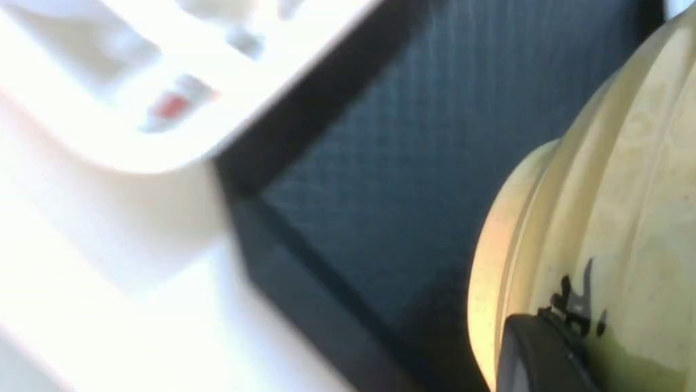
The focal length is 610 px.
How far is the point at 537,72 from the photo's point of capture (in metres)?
0.337

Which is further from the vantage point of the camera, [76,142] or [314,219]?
[314,219]

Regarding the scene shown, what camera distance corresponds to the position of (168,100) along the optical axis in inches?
8.89

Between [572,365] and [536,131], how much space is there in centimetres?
25.4

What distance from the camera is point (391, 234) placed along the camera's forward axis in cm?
31.7

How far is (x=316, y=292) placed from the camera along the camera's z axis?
298 millimetres

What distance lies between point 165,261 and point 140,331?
3.6 cm

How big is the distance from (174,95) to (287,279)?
0.112 meters

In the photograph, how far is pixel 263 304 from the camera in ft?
1.009

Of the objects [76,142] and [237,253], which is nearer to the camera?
[76,142]

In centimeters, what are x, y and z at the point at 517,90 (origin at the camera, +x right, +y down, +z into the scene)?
(9.1, -5.7, 33.4)

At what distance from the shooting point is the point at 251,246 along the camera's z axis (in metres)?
0.299

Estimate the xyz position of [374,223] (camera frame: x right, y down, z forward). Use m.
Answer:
(0.014, 0.014, 0.317)

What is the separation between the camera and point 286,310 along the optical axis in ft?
0.983

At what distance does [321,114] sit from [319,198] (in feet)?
0.144

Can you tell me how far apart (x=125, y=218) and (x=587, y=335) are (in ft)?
0.814

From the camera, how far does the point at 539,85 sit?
1.103 ft

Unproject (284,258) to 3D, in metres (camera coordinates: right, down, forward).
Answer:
(-0.031, 0.031, 0.298)

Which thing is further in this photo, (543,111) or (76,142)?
(543,111)

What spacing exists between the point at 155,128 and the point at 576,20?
0.790 ft

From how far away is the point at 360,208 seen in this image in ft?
1.039
